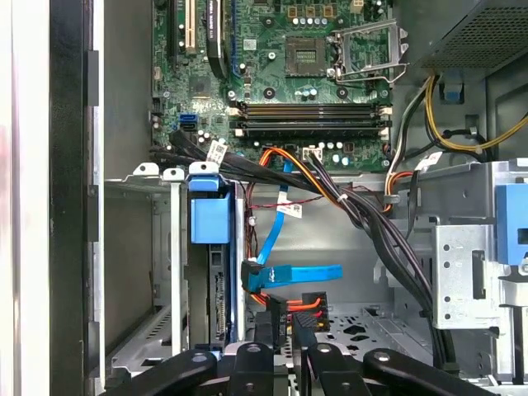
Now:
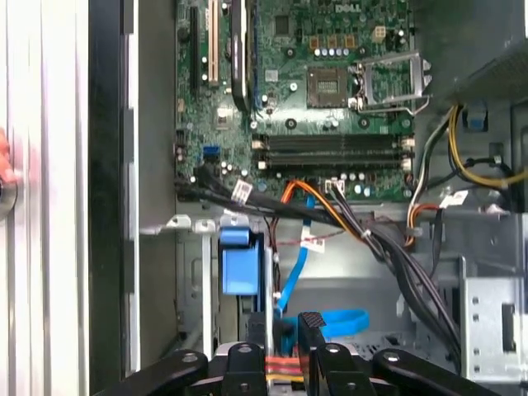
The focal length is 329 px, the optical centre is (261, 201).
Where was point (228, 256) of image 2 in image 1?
[197, 205]
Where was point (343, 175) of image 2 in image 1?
[321, 143]
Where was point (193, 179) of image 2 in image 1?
[169, 147]
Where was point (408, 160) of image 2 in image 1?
[386, 128]
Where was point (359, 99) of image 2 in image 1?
[337, 69]
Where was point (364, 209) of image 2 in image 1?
[342, 180]
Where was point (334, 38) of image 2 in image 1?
[313, 7]
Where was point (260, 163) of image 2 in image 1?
[237, 131]
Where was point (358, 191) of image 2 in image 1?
[336, 160]
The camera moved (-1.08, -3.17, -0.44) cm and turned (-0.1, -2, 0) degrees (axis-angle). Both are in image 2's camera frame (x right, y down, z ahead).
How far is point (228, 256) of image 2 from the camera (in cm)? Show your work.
Match in image 1: (197, 205)
Lens distortion: small
Corrected for the turn = (197, 205) rotated by (0.1, 2, 0) degrees = (209, 204)
Shift in y = 204 - 256 = -52 px
Pixels from centre = 204 - 201 = 3 px
Depth = (focal length · move down - pixels from centre · move ahead) / shift = (329 · (-3.17) - 3 · (-0.44)) / (-52) = (-1042.93 - (-1.32)) / (-52) = -1041.61 / (-52) = 20.0 cm
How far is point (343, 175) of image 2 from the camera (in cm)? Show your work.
Match in image 1: (321, 143)
Lens distortion: small
Corrected for the turn = (321, 143) rotated by (0.1, 2, 0) degrees = (333, 142)
Shift in y = 142 - 175 = -33 px
Pixels from centre = 142 - 201 = -59 px
Depth = (focal length · move down - pixels from centre · move ahead) / shift = (329 · (-3.17) - (-59) · (-0.44)) / (-33) = (-1042.93 - 25.96) / (-33) = -1068.89 / (-33) = 32.4 cm
